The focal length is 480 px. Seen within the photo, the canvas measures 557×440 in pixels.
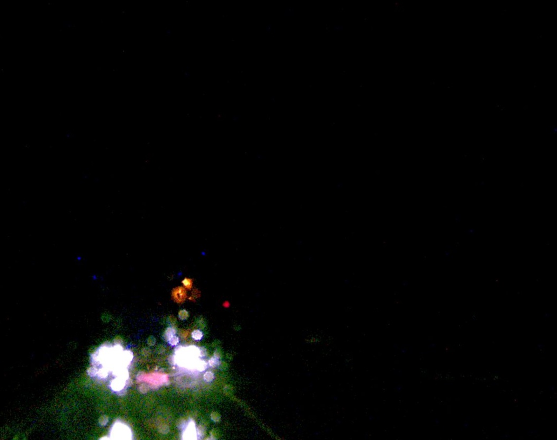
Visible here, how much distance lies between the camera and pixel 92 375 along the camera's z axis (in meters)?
12.7

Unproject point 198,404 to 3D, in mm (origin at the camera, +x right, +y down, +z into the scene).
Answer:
(-1485, 3646, 9204)

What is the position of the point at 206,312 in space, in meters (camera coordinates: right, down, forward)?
(-9.39, 12.41, 66.29)

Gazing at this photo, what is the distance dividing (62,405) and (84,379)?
3.79 metres

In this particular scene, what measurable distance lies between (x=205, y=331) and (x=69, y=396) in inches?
1631

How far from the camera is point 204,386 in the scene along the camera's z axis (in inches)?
439

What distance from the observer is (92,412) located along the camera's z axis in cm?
794

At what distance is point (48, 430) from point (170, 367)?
3238 millimetres

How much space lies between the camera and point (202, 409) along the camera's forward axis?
8.39 m

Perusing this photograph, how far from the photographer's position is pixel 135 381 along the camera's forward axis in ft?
28.0

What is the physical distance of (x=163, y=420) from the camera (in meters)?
7.36

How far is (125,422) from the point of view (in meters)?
7.25

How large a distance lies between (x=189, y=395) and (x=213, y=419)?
2366mm

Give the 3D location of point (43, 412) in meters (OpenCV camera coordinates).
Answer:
(-4.10, 3.37, 7.59)

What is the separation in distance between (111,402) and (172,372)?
56.1 inches

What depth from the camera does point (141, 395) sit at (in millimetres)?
8522

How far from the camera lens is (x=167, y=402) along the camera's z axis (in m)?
8.60
